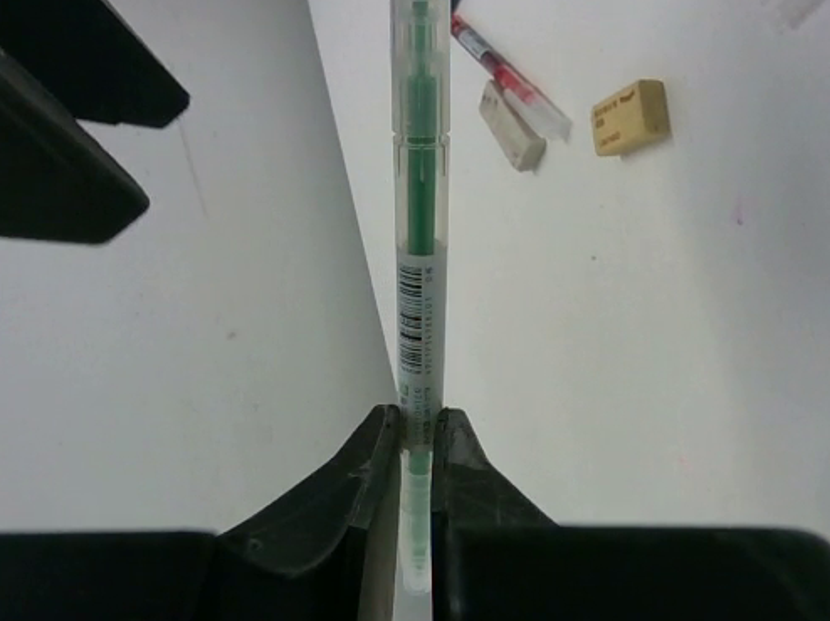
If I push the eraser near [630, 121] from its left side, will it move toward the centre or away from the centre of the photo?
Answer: away from the centre
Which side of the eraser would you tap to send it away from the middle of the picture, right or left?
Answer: left
